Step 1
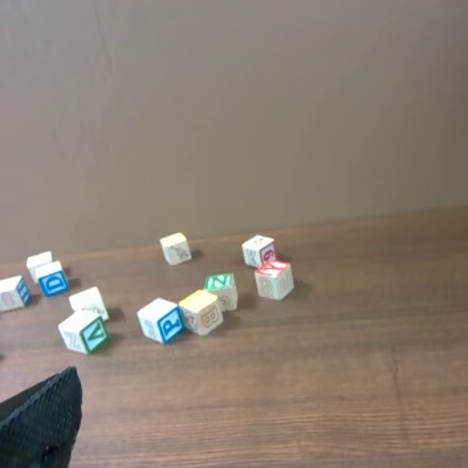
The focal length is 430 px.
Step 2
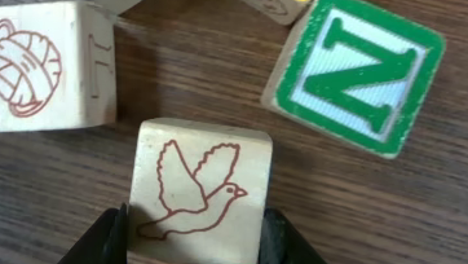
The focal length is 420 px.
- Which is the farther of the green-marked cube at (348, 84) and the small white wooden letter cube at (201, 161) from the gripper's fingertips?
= green-marked cube
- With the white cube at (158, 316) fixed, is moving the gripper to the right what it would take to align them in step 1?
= No
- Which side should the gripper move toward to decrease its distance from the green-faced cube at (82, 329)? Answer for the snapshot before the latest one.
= left
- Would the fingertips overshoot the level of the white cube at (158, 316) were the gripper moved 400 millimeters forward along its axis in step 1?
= Yes
